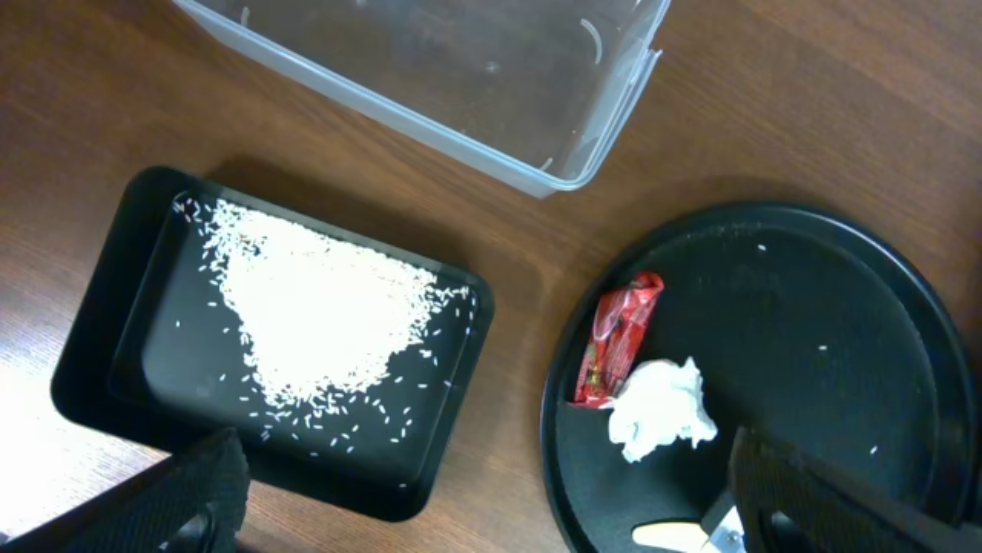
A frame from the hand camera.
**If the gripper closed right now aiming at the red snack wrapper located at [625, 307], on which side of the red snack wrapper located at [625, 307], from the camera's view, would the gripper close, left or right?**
Left

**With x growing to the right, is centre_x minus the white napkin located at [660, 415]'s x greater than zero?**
No

